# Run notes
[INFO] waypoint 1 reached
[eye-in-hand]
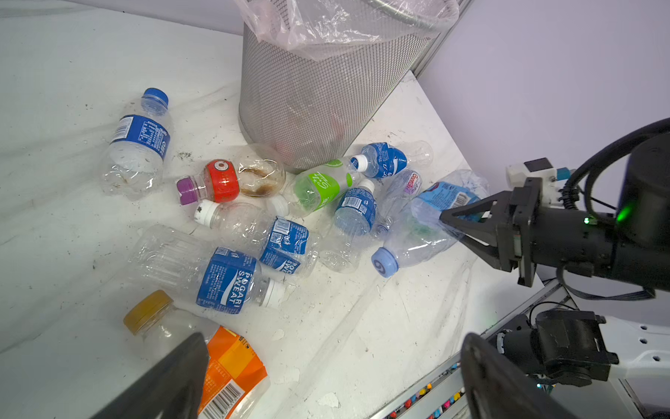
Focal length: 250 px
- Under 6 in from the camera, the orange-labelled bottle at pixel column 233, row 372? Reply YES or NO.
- NO.
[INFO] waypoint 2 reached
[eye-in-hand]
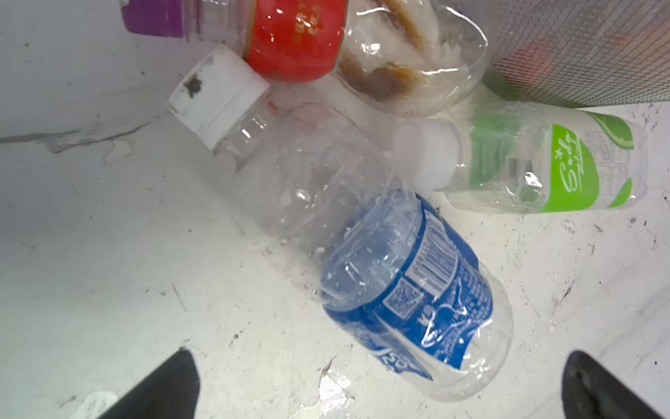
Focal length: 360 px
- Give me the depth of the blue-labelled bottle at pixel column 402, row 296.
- Around 5.3 in.
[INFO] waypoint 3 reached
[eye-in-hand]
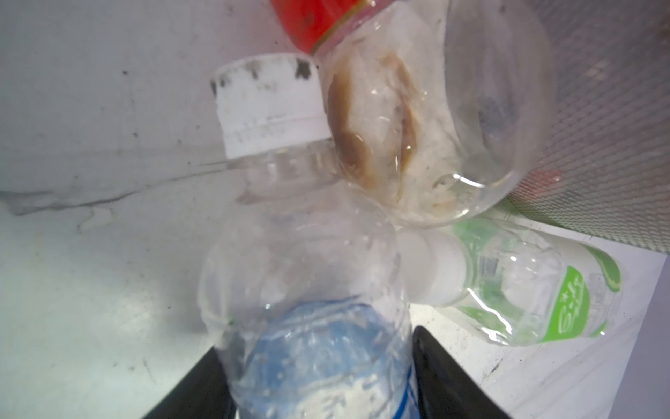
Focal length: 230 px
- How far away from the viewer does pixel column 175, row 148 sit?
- Around 3.4 in.
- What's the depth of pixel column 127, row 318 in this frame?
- Around 3.5 in.
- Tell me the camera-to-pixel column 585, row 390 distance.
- Around 12.6 in.
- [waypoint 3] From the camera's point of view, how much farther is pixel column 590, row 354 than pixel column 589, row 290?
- Around 7.3 in.
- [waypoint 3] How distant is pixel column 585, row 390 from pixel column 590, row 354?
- Around 2.4 in.
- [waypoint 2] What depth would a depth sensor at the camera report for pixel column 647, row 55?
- Around 5.4 in.
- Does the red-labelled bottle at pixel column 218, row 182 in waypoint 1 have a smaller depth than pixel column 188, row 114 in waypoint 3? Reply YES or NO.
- NO.
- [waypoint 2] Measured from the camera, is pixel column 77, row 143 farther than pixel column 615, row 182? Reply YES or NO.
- NO.
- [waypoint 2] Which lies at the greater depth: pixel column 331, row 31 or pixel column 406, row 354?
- Pixel column 406, row 354.
